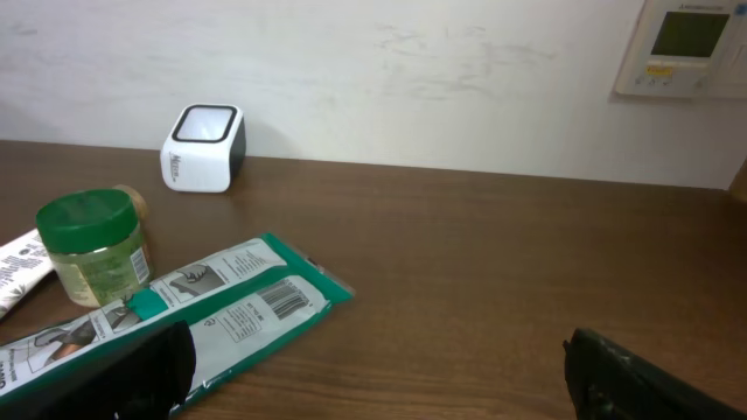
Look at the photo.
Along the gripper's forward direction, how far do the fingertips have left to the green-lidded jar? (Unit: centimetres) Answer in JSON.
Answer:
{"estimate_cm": 18.3}
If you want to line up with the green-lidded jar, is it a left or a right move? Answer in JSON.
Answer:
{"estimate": "left"}
